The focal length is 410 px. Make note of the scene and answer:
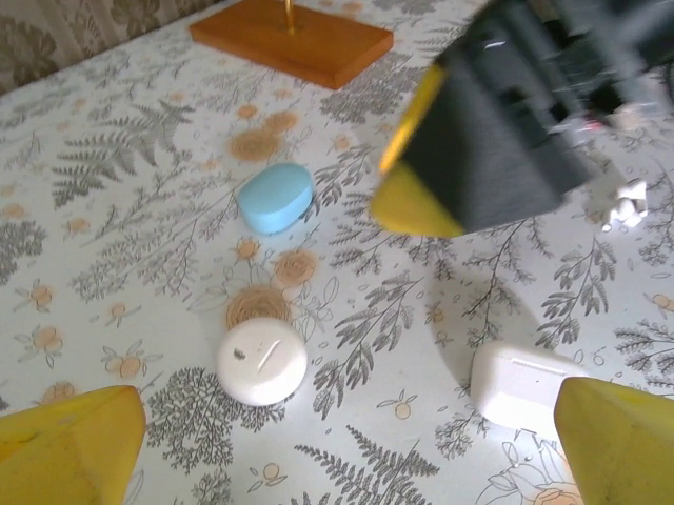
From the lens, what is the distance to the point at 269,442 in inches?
8.25

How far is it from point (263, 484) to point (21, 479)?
156 millimetres

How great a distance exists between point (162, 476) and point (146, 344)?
3.00 inches

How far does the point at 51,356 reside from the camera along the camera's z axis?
0.786 ft

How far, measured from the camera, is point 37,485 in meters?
0.065

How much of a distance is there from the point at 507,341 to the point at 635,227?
0.531 ft

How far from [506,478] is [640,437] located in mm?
157

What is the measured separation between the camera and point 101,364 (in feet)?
0.775

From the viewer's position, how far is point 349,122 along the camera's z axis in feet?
1.267

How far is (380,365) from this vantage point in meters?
0.235

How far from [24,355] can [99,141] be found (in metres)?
0.210

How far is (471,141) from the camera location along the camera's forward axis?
129mm

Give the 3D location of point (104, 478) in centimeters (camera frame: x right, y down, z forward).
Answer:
(-4.8, 4.6, 8.3)

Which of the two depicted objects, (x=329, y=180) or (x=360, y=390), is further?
(x=329, y=180)

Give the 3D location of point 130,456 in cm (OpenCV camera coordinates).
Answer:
(-4.8, 4.6, 9.3)

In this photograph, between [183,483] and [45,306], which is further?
[45,306]

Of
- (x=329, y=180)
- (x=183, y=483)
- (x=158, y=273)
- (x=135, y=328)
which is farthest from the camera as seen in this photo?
(x=329, y=180)

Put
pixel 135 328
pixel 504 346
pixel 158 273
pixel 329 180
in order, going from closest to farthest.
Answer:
pixel 504 346 → pixel 135 328 → pixel 158 273 → pixel 329 180

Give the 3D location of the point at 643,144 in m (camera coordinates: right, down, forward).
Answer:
(0.272, -0.097, 0.363)

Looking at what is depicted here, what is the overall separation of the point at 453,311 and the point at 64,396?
0.230 meters

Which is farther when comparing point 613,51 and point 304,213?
point 304,213

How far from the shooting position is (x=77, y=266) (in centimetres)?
28.1

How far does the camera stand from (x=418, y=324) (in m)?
0.252
